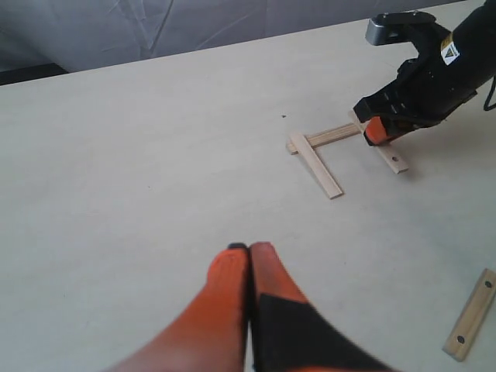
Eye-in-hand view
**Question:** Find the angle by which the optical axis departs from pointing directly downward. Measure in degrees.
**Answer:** 36 deg

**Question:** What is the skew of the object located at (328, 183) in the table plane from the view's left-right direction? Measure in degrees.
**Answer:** 65 deg

